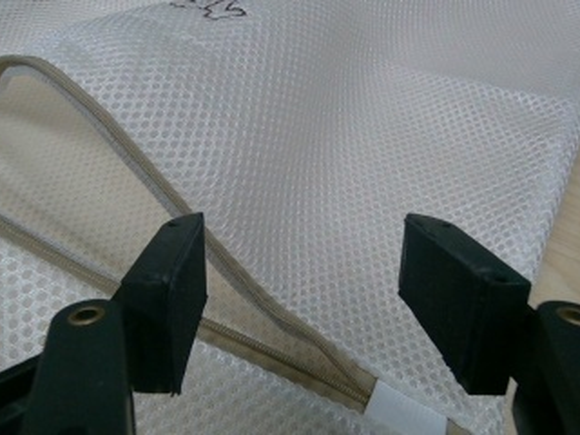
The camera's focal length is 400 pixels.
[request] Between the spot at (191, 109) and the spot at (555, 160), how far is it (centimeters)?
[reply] The straight-line distance between the spot at (555, 160) and the spot at (191, 109) is 17.4cm.
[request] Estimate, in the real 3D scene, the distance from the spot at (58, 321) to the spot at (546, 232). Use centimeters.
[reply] The spot at (546, 232) lies at a distance from the spot at (58, 321) of about 18.7cm.
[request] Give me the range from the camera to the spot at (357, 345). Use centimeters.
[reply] The z-distance from the camera to the spot at (357, 345) is 14.8cm.
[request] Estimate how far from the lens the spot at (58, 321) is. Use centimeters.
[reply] The spot at (58, 321) sits 6.2cm from the camera.
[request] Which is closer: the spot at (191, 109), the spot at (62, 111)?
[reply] The nearer to the camera, of the spot at (191, 109) and the spot at (62, 111), is the spot at (191, 109).
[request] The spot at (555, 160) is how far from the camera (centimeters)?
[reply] The camera is separated from the spot at (555, 160) by 19.7cm.
